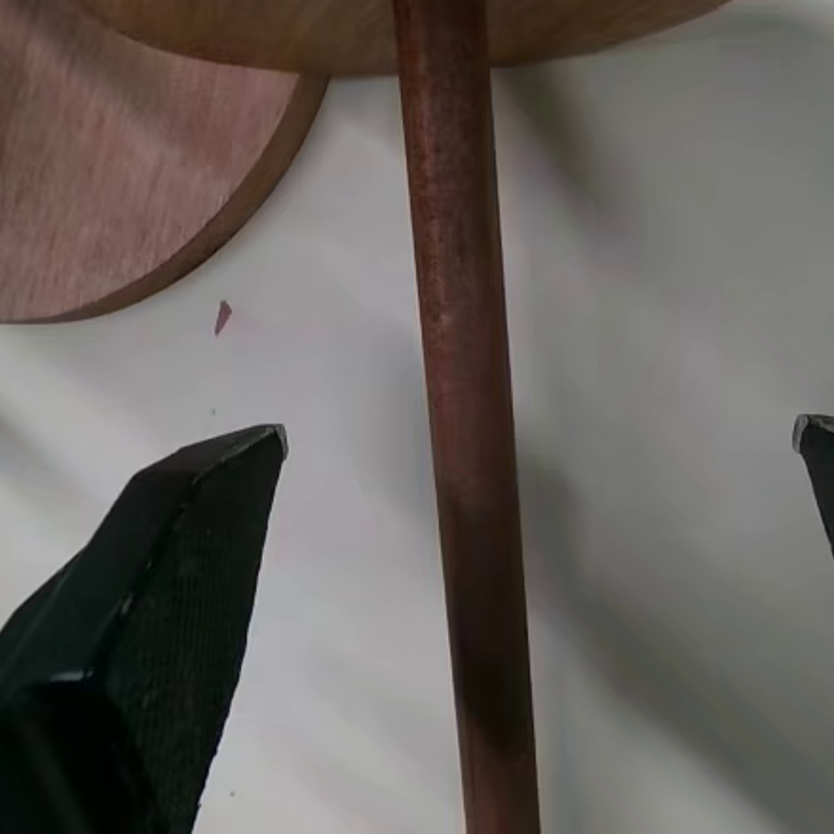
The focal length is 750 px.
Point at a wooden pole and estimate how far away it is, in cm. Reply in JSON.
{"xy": [464, 492], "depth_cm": 9.9}
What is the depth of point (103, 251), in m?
0.152
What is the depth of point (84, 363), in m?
0.165
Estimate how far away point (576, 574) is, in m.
0.140
